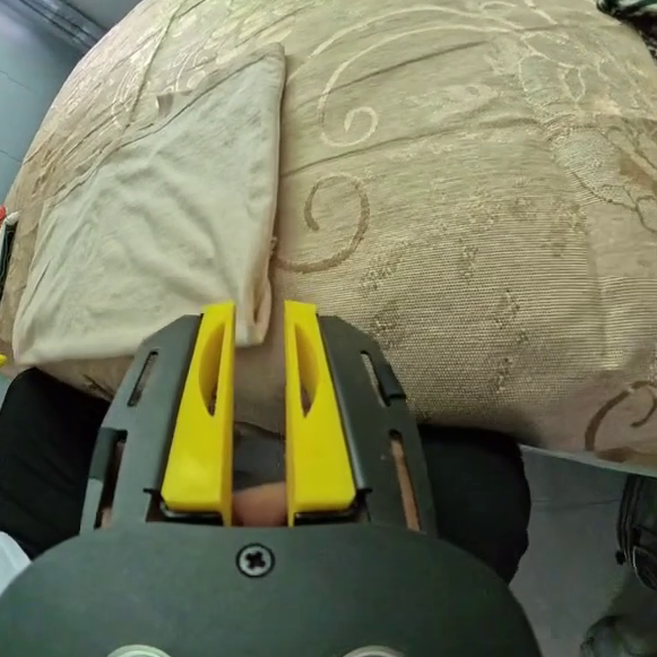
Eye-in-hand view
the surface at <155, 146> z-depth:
39cm
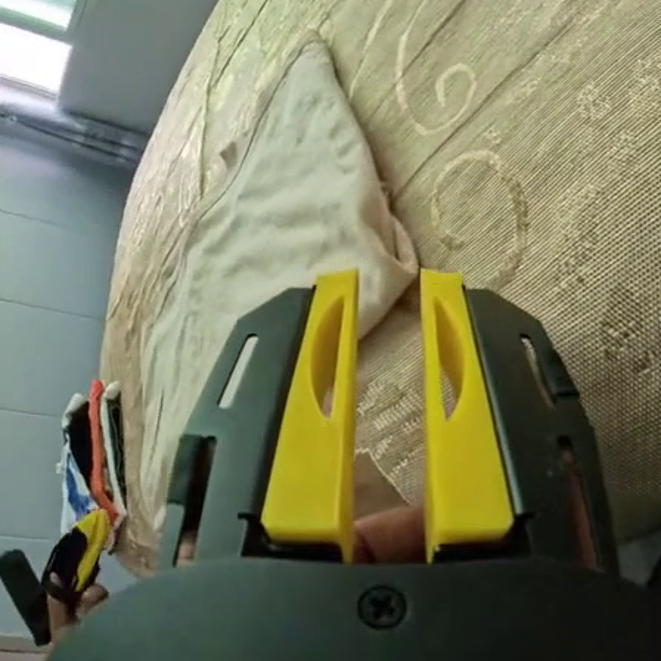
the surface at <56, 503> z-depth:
174cm
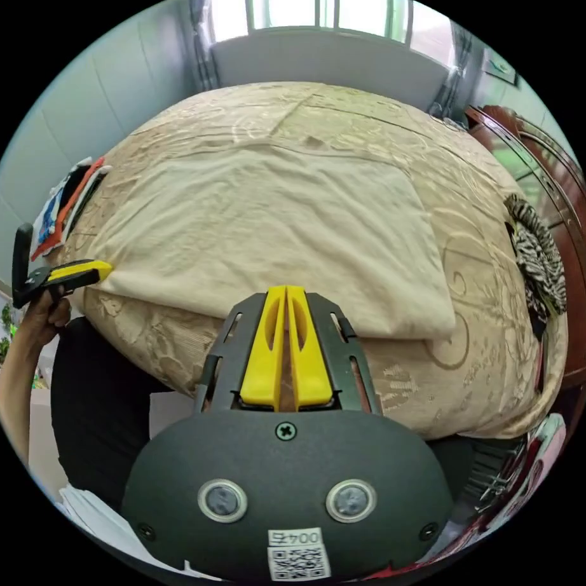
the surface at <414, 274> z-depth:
21cm
